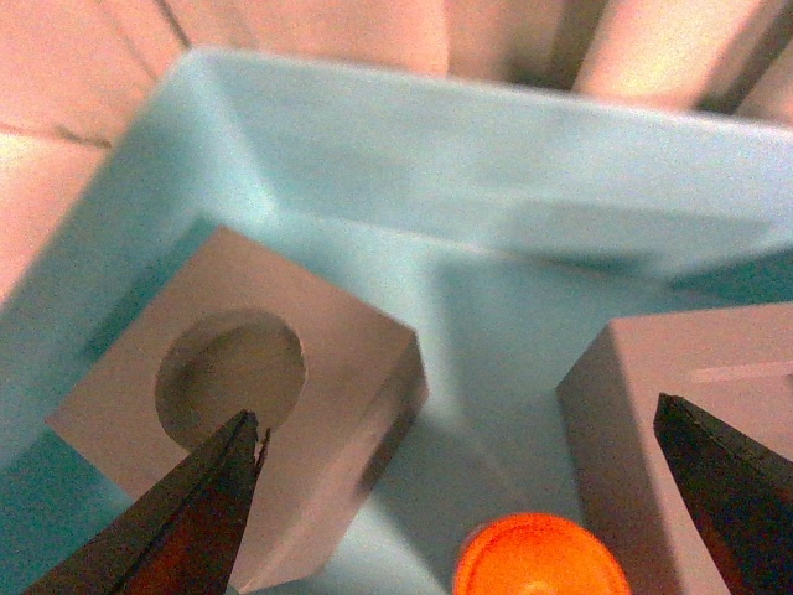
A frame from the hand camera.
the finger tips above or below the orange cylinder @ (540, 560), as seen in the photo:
above
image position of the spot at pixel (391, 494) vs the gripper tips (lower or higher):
lower
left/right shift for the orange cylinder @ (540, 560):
3 cm to the right
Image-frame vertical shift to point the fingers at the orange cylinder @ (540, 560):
down
